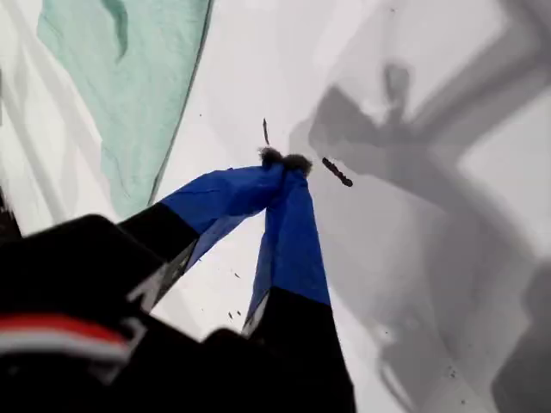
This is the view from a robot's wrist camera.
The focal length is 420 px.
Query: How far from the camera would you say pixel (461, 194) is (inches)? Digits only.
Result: 6.0
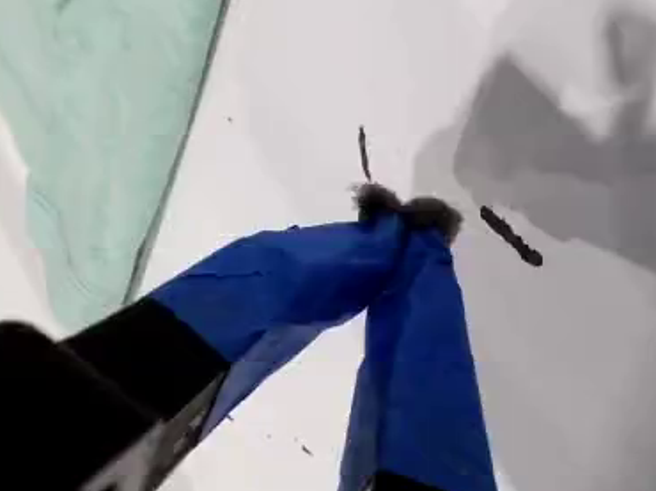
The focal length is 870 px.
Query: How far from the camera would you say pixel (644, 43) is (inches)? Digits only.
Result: 6.2
